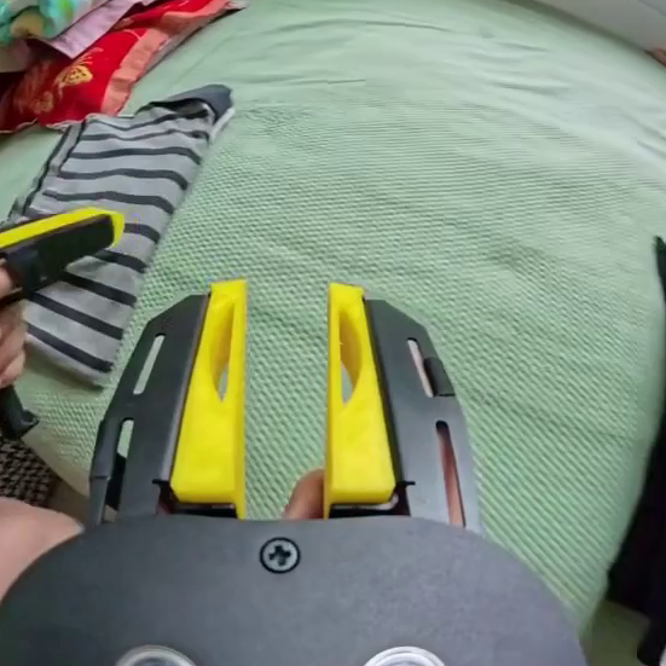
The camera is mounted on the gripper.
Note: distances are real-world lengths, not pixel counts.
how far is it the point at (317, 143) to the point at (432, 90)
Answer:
232 millimeters
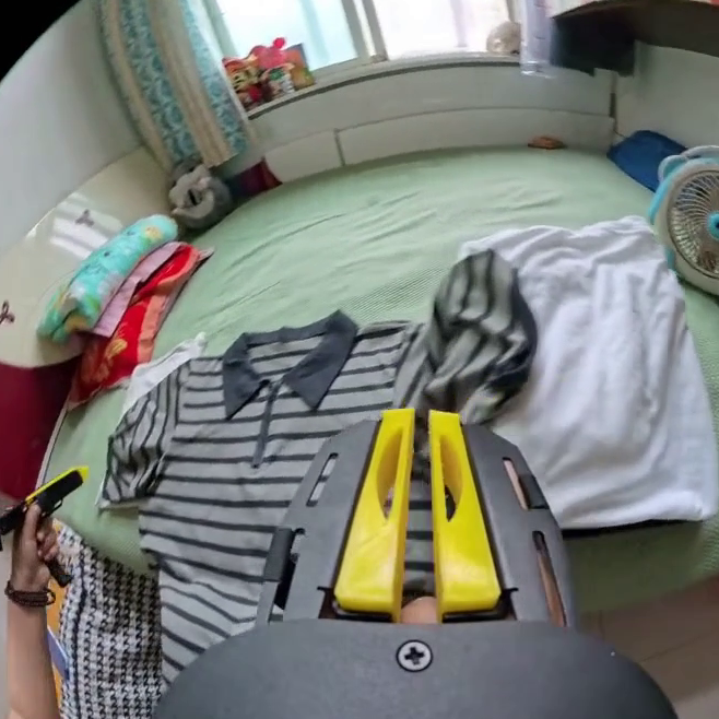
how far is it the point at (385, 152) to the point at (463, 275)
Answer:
1401 millimeters
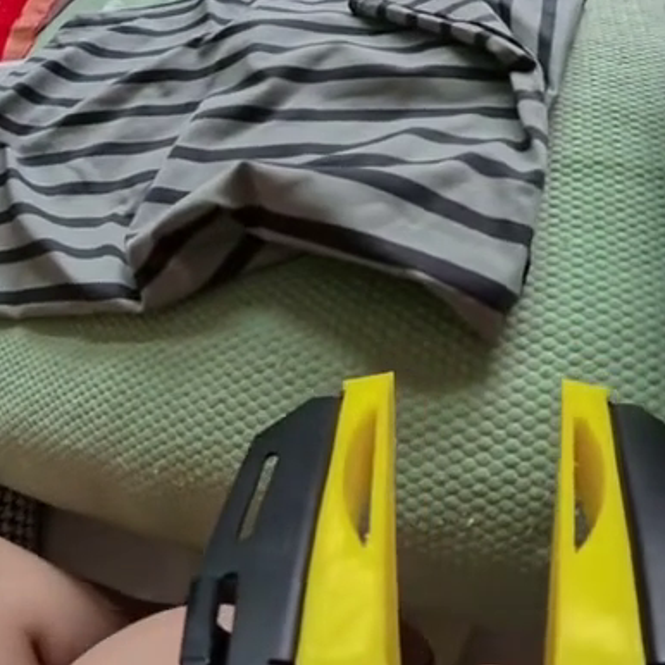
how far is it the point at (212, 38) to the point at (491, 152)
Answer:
311 millimeters
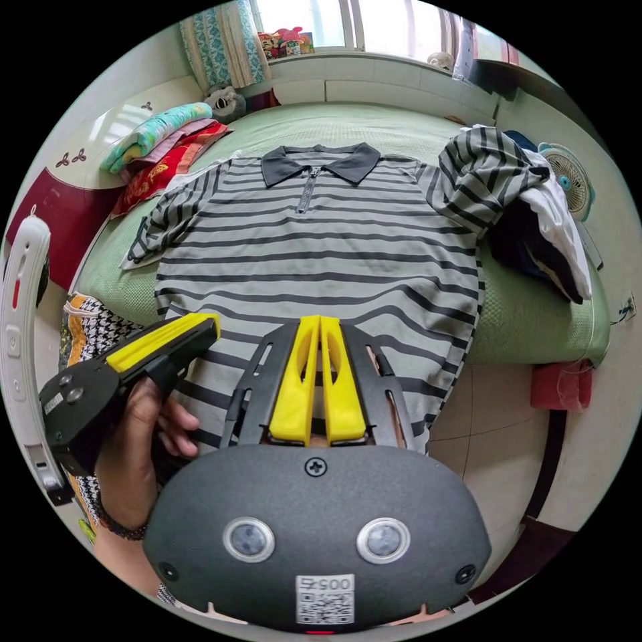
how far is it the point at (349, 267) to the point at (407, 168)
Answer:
326 millimeters
